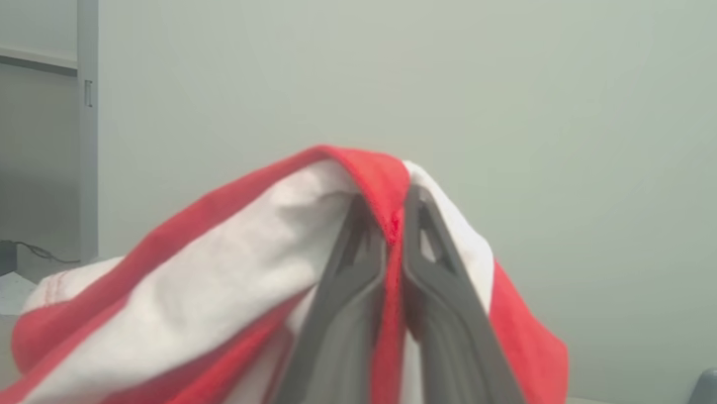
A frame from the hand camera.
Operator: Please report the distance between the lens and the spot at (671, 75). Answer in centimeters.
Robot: I'd say 54.5 centimeters.
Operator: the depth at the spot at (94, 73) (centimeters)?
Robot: It's 61.6 centimeters away.
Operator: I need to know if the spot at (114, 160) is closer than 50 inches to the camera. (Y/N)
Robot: Y
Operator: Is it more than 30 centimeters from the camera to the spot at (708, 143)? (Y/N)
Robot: Y
